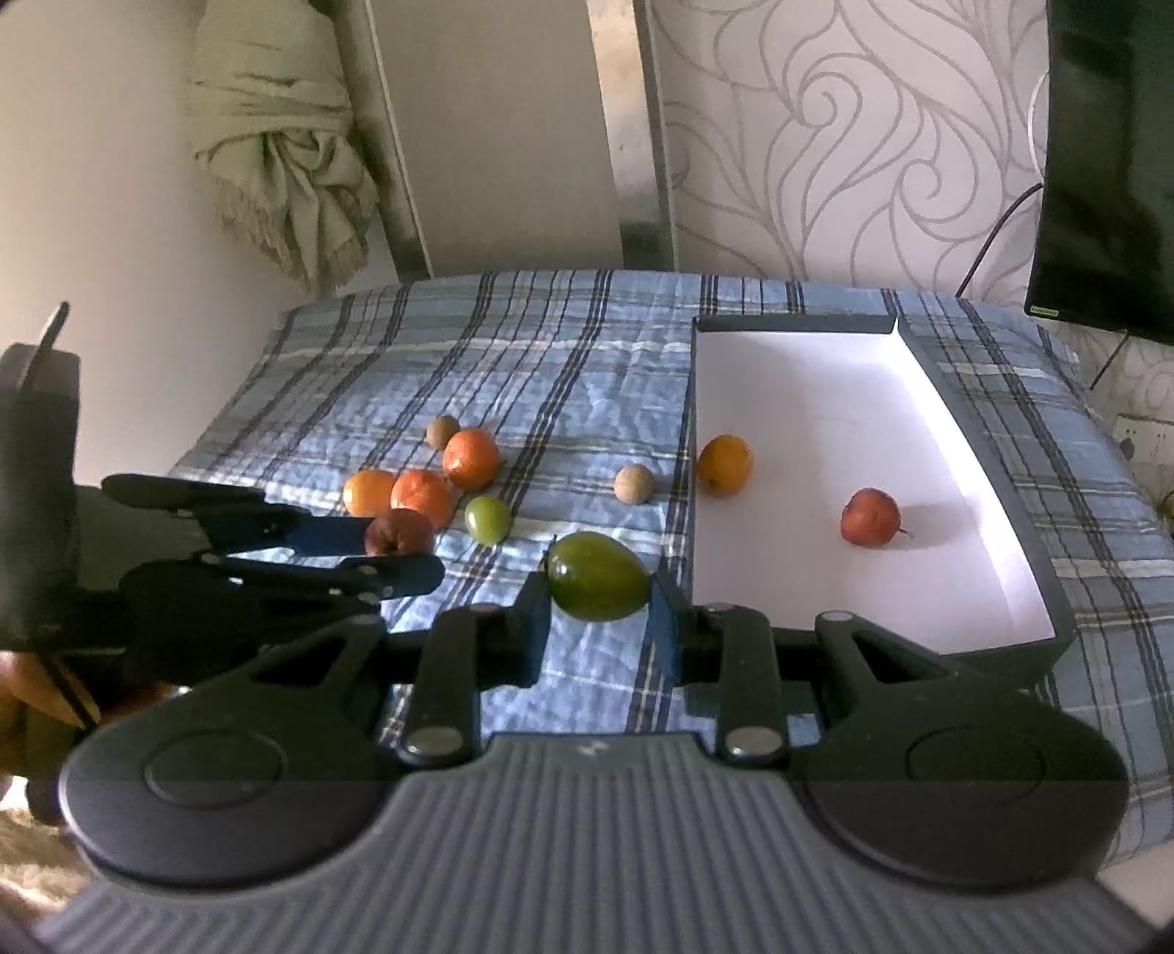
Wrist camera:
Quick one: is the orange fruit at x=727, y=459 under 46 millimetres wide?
yes
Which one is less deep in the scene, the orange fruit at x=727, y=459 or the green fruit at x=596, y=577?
The closer one is the green fruit.
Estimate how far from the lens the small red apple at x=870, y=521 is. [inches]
The depth is 9.8 inches.
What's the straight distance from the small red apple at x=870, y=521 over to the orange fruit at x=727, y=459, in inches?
Just about 3.4 inches.
